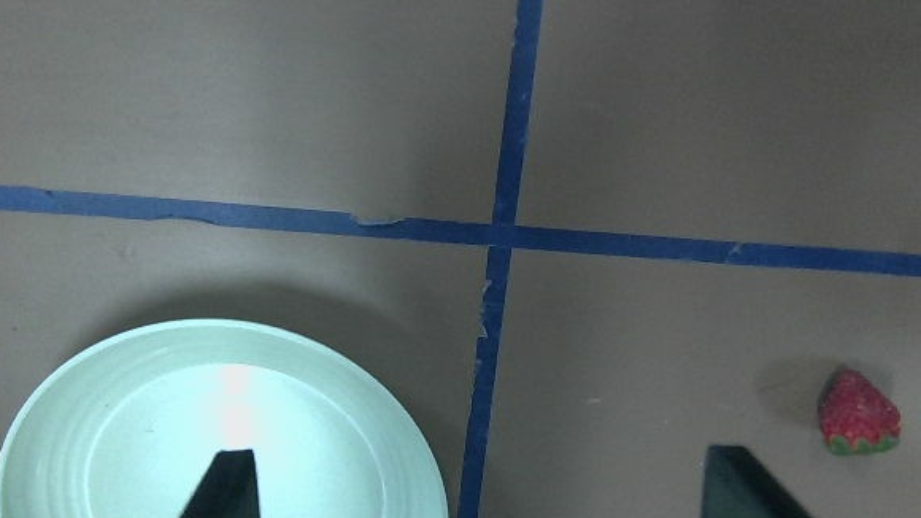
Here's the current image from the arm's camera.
- Distance from the jaw tips to the plate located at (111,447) along the approach axis (centimetres)?
- Close to 15.8 centimeters.
- How far is the plate laterally from where the fingertips are (centimetres)?
- 15.5 centimeters left to line up with the plate.
